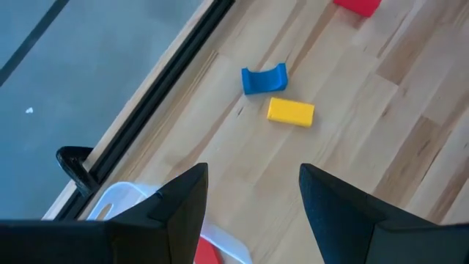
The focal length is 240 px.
Q: Advancing 50 centimeters: do the gripper fingertips pass the curved blue block seen at x=269, y=81? True or false?
A: True
Q: Does the yellow block seen at x=290, y=112 fall outside a 33 centimeters radius around the gripper's fingertips? True or false?
A: False
Q: Along the horizontal axis, is the curved blue block seen at x=269, y=81 right of the end effector? True or false?
A: True
